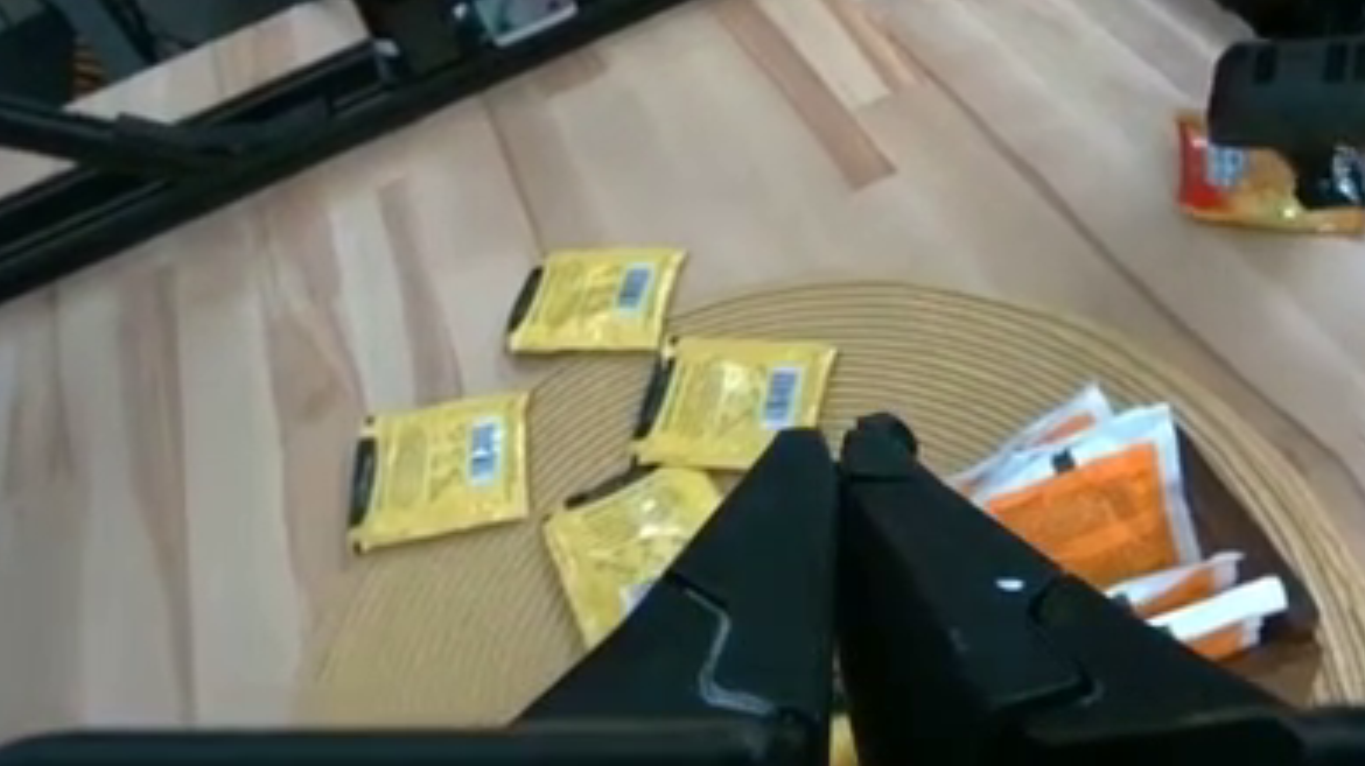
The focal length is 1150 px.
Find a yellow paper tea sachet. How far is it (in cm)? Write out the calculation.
Location: (439, 484)
Edges: (355, 486), (524, 456)
Size in the image = √((524 - 355)² + (486 - 456)²) = 172 px
Physical size ≈ 7.4 cm
Distance = focal length · physical size / size in the image = 1150 · 7.4 / 172 = 49.5 cm
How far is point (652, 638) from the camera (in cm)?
6.6
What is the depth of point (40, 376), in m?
0.57
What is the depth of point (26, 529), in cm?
50.7
